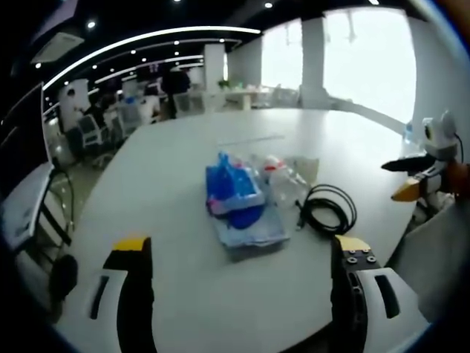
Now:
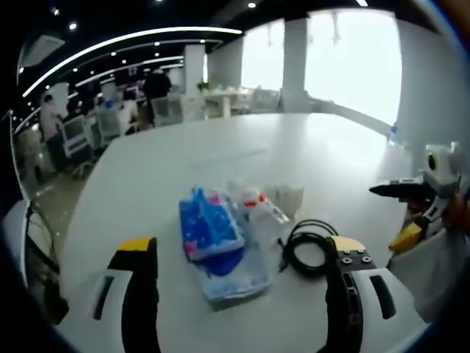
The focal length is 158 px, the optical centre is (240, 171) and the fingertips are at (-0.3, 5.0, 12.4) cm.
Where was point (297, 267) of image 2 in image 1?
[314, 226]
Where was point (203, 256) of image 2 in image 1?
[225, 211]
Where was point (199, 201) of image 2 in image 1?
[225, 163]
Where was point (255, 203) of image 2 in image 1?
[275, 168]
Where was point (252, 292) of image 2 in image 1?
[270, 242]
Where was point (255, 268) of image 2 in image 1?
[273, 223]
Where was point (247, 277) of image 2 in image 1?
[266, 230]
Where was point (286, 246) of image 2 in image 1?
[304, 207]
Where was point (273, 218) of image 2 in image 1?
[291, 181]
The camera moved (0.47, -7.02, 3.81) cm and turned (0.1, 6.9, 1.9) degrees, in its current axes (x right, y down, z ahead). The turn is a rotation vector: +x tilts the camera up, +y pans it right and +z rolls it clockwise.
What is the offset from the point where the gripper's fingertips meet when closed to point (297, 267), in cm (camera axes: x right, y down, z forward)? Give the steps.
Same point in image 1: (314, 226)
Lens distortion: too large to triangulate
Depth ≈ 21.5 cm
Right of the camera ≈ 9.5 cm
Down from the camera ≈ 16.0 cm
From the fingertips = (right, down, depth) - fingertips = (9.5, 16.0, 21.5) - (-0.3, 5.0, 12.4) = (9.8, 11.0, 9.1) cm
If I closed now, would that point be between the fingertips? no
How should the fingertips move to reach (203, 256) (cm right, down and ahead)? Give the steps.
Same point in image 1: (225, 211)
Lens distortion: too large to triangulate
Depth ≈ 22.5 cm
Right of the camera ≈ -6.0 cm
Down from the camera ≈ 13.6 cm
From the fingertips = (right, down, depth) - fingertips = (-6.0, 13.6, 22.5) - (-0.3, 5.0, 12.4) = (-5.7, 8.6, 10.1) cm
If I closed now, would that point be between the fingertips? no
